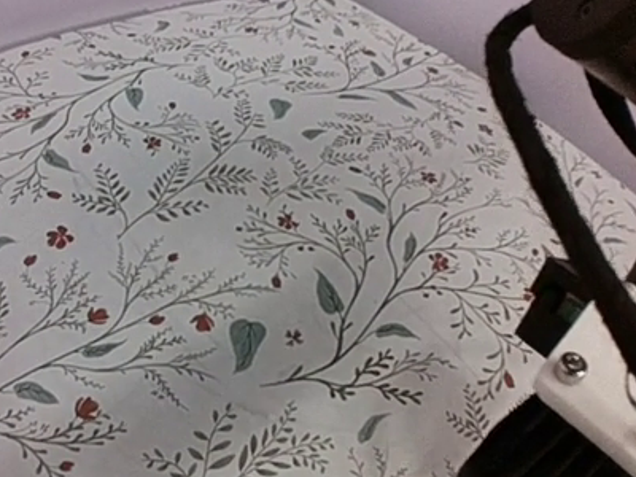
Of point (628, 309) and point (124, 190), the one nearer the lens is point (628, 309).
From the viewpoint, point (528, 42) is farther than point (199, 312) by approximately 12 inches.
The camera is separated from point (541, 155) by 4 inches.
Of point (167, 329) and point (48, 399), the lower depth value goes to point (48, 399).
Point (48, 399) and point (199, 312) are 4 inches apart.
